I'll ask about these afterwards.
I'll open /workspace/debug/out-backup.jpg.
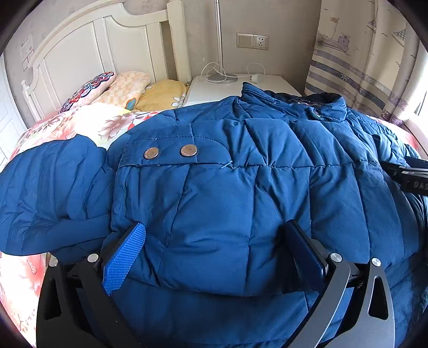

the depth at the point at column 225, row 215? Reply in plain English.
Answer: From where the picture was taken, the point at column 225, row 215 is about 96 millimeters away.
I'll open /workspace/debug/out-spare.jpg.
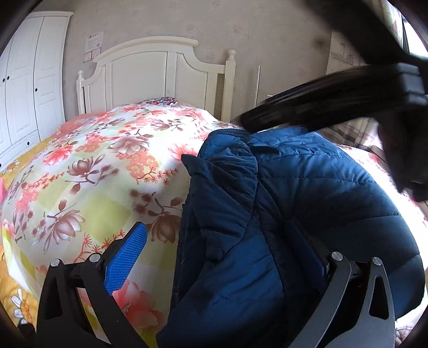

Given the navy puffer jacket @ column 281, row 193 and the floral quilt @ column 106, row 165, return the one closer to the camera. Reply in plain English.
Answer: Looking at the navy puffer jacket @ column 281, row 193 and the floral quilt @ column 106, row 165, what sits nearer the lens is the navy puffer jacket.
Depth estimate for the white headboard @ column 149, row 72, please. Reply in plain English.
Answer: The range from the camera to the white headboard @ column 149, row 72 is 1031 millimeters.
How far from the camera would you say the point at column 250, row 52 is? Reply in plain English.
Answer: From where the picture was taken, the point at column 250, row 52 is about 935 millimeters away.
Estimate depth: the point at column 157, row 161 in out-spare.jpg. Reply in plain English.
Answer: The distance between the camera and the point at column 157, row 161 in out-spare.jpg comes out to 265 millimeters.
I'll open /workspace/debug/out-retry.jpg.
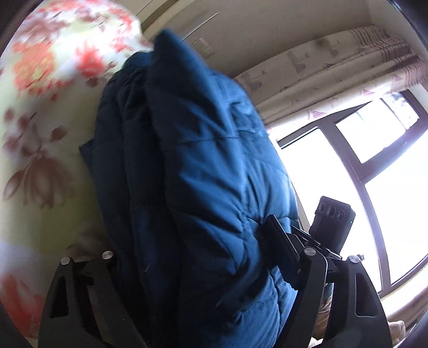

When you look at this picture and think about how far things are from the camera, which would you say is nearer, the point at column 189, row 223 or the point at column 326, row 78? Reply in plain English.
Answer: Checking the point at column 189, row 223 against the point at column 326, row 78, the one with less depth is the point at column 189, row 223.
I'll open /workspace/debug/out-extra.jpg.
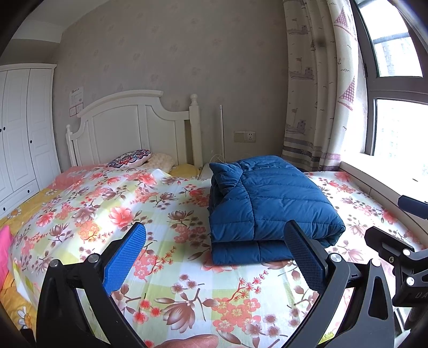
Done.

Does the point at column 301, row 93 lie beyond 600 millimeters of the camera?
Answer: Yes.
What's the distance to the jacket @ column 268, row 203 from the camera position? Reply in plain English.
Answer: Seen from the camera, the jacket @ column 268, row 203 lies at a depth of 256 millimeters.
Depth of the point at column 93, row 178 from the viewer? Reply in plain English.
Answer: From the lens, the point at column 93, row 178 is about 533 millimeters away.
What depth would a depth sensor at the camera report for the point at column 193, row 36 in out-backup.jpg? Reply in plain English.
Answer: In camera coordinates, the point at column 193, row 36 in out-backup.jpg has a depth of 611 millimeters.
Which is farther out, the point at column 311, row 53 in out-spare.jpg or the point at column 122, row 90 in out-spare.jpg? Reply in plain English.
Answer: Given the point at column 311, row 53 in out-spare.jpg and the point at column 122, row 90 in out-spare.jpg, the farther one from the lens is the point at column 122, row 90 in out-spare.jpg.
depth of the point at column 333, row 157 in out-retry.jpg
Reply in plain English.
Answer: The depth at the point at column 333, row 157 in out-retry.jpg is 988 millimeters.
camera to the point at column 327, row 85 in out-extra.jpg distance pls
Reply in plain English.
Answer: Relative to the camera, the point at column 327, row 85 in out-extra.jpg sits at a depth of 597 millimeters.
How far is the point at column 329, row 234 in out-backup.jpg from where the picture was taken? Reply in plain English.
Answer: The depth of the point at column 329, row 234 in out-backup.jpg is 86 millimeters.
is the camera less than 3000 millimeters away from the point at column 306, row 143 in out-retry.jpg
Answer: Yes.
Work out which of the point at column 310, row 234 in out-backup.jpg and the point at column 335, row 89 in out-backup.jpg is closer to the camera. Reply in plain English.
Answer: For the point at column 310, row 234 in out-backup.jpg versus the point at column 335, row 89 in out-backup.jpg, closer to the camera is the point at column 310, row 234 in out-backup.jpg.
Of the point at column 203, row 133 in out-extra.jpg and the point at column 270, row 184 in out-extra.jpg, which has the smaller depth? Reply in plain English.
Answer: Of the point at column 203, row 133 in out-extra.jpg and the point at column 270, row 184 in out-extra.jpg, the camera is closer to the point at column 270, row 184 in out-extra.jpg.
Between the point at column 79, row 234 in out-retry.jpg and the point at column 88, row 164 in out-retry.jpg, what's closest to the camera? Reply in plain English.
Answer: Of the point at column 88, row 164 in out-retry.jpg and the point at column 79, row 234 in out-retry.jpg, the one nearer the lens is the point at column 79, row 234 in out-retry.jpg.
